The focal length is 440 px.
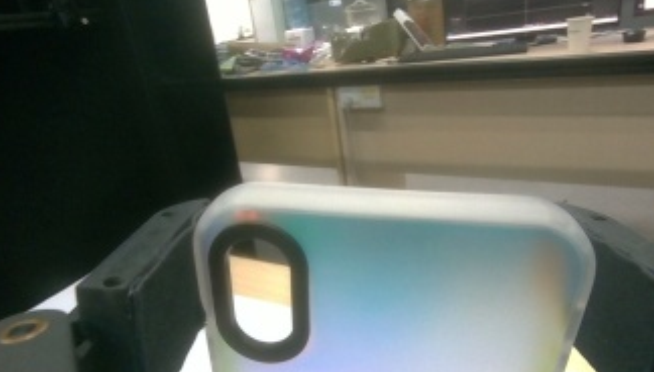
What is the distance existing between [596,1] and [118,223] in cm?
180.6

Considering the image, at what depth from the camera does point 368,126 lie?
172.5cm

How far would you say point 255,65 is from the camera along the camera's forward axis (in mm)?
1945

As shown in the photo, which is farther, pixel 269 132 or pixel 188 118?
pixel 269 132

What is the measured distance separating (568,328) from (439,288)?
25 millimetres

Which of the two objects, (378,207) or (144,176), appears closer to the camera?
(378,207)

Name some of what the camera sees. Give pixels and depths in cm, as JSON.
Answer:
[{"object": "frosted phone case", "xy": [392, 316], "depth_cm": 8.1}]

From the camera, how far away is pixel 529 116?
143.3 cm

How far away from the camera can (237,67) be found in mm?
1941

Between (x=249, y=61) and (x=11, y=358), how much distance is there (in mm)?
2020

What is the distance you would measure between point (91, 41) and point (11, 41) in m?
0.225

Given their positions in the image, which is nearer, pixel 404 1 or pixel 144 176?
pixel 144 176

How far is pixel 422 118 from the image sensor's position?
1.609 metres

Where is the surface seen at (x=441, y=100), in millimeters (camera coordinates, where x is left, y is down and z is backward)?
(-403, -303, -1549)

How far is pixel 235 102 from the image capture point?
198.2 centimetres

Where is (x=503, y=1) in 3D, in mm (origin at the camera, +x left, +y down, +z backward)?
(-660, -690, -1631)

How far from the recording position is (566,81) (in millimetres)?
1340

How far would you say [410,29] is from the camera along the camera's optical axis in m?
1.748
